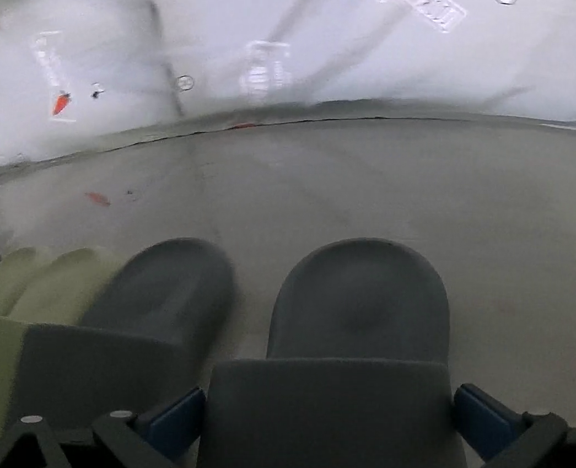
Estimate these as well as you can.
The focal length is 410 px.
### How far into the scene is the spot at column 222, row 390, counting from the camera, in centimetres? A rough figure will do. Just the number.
12

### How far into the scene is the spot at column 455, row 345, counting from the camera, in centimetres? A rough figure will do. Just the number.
23

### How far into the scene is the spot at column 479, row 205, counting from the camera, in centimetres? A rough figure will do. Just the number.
36

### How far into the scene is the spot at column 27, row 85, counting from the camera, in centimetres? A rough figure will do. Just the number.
76

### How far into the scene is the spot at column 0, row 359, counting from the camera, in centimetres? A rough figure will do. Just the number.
22

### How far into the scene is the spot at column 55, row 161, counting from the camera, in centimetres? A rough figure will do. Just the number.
84

